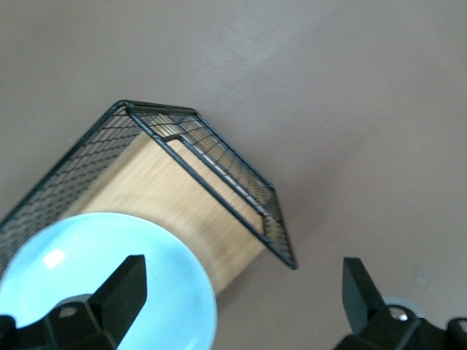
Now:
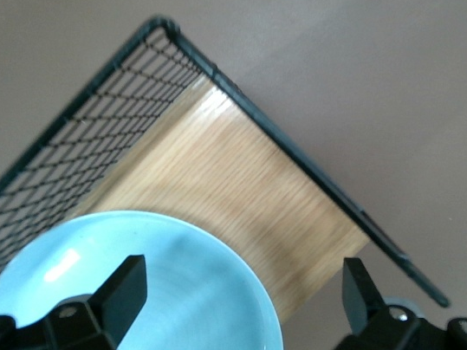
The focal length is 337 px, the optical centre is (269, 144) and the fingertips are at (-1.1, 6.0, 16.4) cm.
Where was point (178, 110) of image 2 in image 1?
[141, 141]
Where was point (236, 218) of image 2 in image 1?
[184, 218]
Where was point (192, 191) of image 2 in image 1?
[152, 198]
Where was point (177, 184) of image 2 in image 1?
[141, 194]
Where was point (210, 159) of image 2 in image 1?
[164, 176]
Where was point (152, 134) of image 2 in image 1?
[123, 158]
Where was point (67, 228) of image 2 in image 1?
[61, 226]
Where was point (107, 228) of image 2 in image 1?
[91, 225]
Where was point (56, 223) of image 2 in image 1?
[53, 223]
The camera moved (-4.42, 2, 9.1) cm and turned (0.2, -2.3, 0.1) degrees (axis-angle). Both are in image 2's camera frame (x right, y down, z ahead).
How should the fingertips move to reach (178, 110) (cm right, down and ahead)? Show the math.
In image 1: (141, 141)
Lens distortion: small
Corrected for the turn = (141, 141) rotated by (-0.2, 2.3, -0.1) degrees = (156, 142)
Shift in y = 142 − 110 = 32 px
Pixels from centre = 142 − 144 = -2 px
Depth = (focal length × move down − pixels from centre × move ahead) ÷ shift = (337 × 2 − (-2) × 9.1) ÷ 32 = (674 − (-18.2)) ÷ 32 = 692.2 ÷ 32 = 21.6 cm
Right of the camera = (x − centre x) × depth ÷ focal length = (178 − 269) × 21.6 ÷ 337 = -5.8 cm
Down from the camera = (y − centre y) × depth ÷ focal length = (110 − 144) × 21.6 ÷ 337 = -2.2 cm
From the fingertips = (right, down, depth) − fingertips = (-5.8, -2.2, 21.6) − (-1.1, 6.0, 16.4) = (-4.7, -8.2, 5.2) cm
Would the fingertips close on that exact spot? no
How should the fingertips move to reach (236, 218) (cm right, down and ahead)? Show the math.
In image 1: (184, 218)
Lens distortion: small
Corrected for the turn = (184, 218) rotated by (-0.2, 2.3, -0.1) degrees = (198, 219)
Shift in x = 198 − 236 = -38 px
Pixels from centre = 198 − 269 = -71 px
Depth = (focal length × move right − pixels from centre × move ahead) ÷ shift = (337 × (-4.42) − (-71) × 9.1) ÷ (-38) = (-1489.54 − (-646.1)) ÷ (-38) = -843.44 ÷ (-38) = 22.2 cm
Right of the camera = (x − centre x) × depth ÷ focal length = (236 − 269) × 22.2 ÷ 337 = -2.2 cm
Down from the camera = (y − centre y) × depth ÷ focal length = (218 − 144) × 22.2 ÷ 337 = 4.9 cm
From the fingertips = (right, down, depth) − fingertips = (-2.2, 4.9, 22.2) − (-1.1, 6.0, 16.4) = (-1.1, -1.1, 5.8) cm
Would the fingertips close on that exact spot? no
